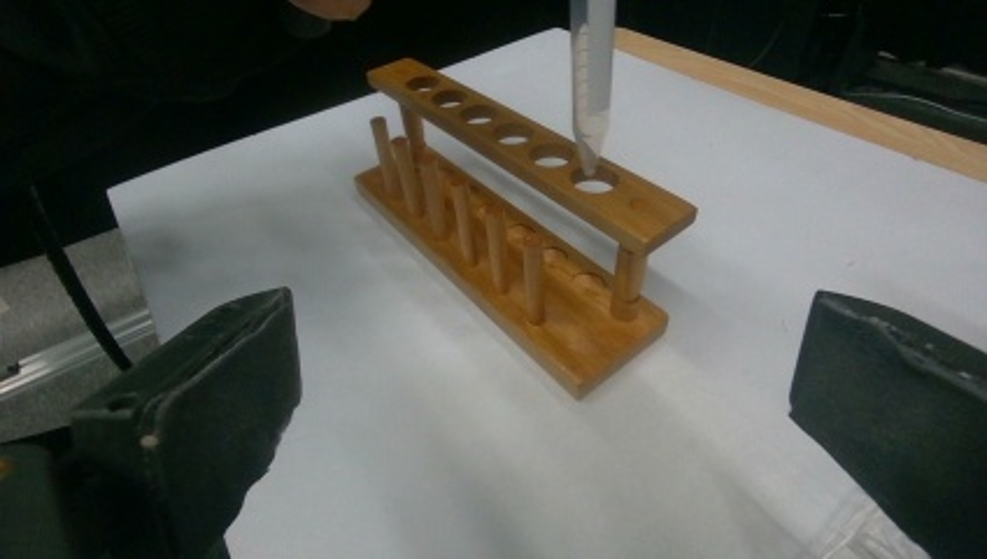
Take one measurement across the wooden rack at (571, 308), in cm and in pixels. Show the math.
True size: about 10.1 cm
Opposite edges: (469, 293), (553, 132)
Size in pixels = sqrt((553 - 469)^2 + (293 - 132)^2) = 182 px
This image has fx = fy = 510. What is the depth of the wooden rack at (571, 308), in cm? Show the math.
Distance = focal length * true size / size in pixels = 510 * 10.1 / 182 = 28.3 cm
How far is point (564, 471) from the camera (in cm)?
22.8
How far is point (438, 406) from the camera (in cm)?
25.7
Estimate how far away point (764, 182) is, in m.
0.369
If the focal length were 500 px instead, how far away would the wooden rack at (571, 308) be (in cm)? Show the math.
Distance = focal length * true size / size in pixels = 500 * 10.1 / 182 = 27.7 cm
